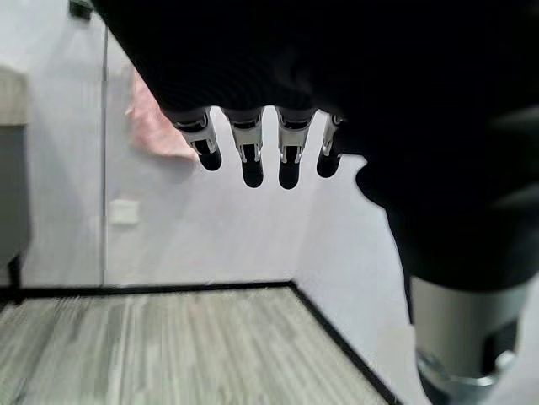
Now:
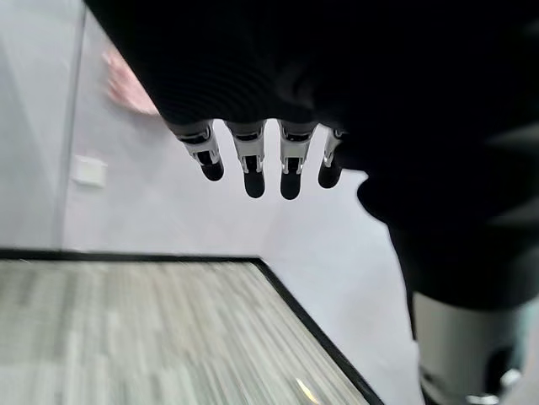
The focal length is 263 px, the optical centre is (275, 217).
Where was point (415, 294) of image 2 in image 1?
on the gripper
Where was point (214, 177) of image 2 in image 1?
moved
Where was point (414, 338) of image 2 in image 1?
on the gripper
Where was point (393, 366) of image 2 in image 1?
out of view
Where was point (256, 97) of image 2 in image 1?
on the gripper
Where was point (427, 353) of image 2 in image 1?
on the gripper
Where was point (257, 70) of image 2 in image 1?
on the gripper
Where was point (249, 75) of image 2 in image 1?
on the gripper
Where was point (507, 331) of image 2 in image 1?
on the gripper
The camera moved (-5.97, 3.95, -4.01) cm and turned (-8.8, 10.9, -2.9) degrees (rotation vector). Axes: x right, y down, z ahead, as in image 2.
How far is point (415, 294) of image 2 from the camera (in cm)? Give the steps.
Match in image 1: it moves with the camera, so can't triangulate
Estimated depth ≈ 7.7 cm
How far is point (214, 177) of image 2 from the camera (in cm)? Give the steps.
Match in image 1: it moved, so can't triangulate
Estimated depth ≈ 19.0 cm
